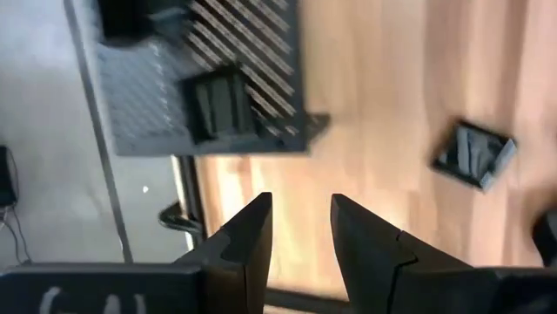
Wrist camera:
depth order point (x=32, y=32) vs point (x=461, y=221) - farther	Point (x=32, y=32).
range point (x=32, y=32) to point (x=461, y=221)	2236 mm.
point (x=276, y=191) z-depth	408 mm.
more remote of point (x=470, y=113) and point (x=231, y=210)	Point (x=231, y=210).
